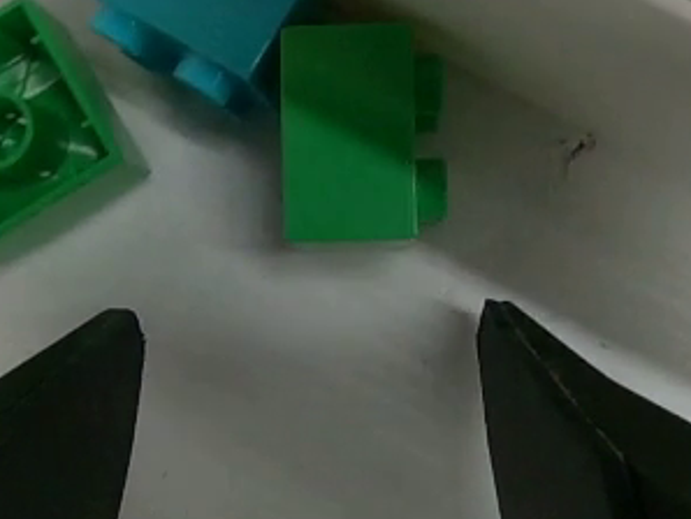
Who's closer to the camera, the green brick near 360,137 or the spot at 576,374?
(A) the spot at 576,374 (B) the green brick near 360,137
(A) the spot at 576,374
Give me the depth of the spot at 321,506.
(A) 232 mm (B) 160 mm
(B) 160 mm
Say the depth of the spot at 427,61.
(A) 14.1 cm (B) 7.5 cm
(A) 14.1 cm
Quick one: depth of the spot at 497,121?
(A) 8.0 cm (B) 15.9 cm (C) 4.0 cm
(B) 15.9 cm
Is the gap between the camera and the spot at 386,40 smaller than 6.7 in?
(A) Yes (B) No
(A) Yes
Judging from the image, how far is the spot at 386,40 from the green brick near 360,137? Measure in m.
0.015 m
